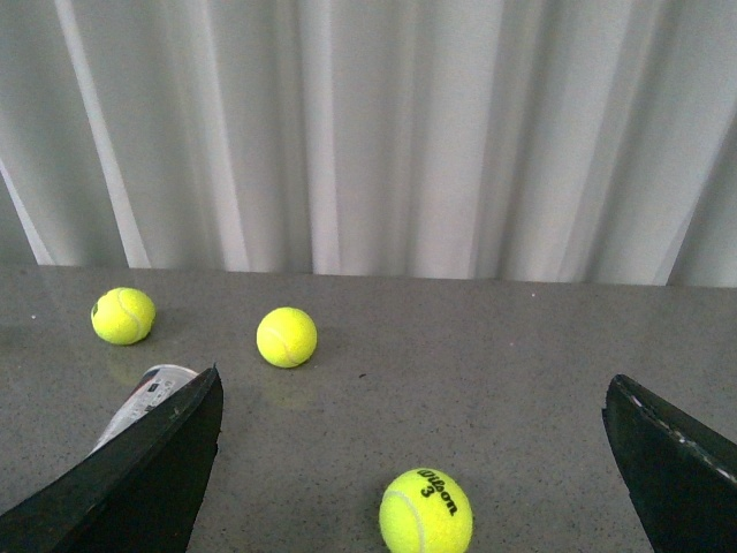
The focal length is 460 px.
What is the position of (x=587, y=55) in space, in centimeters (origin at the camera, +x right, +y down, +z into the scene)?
(26.9, -27.8, 55.9)

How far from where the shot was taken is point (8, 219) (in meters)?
0.682

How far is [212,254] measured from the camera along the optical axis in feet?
2.389

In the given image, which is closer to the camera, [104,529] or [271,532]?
[104,529]

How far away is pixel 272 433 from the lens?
44.0cm

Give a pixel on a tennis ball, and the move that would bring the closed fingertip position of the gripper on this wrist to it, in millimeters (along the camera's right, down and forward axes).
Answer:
(425, 512), offset (31, 135, 213)

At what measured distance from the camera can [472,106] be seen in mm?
584

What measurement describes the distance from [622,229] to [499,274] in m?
0.196

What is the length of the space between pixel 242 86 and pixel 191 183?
0.176 m

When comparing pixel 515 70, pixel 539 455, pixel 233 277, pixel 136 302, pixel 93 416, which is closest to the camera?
pixel 539 455

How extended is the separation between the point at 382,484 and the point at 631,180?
0.556 meters

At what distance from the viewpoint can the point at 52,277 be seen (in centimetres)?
67.5

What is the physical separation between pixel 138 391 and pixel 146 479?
0.362m

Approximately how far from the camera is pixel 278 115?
2.024 feet

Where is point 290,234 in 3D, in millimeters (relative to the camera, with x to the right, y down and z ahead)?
(-121, -74, 710)

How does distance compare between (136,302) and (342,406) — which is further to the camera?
(136,302)

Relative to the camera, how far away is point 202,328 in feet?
1.902

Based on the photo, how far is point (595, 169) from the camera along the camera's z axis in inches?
24.98
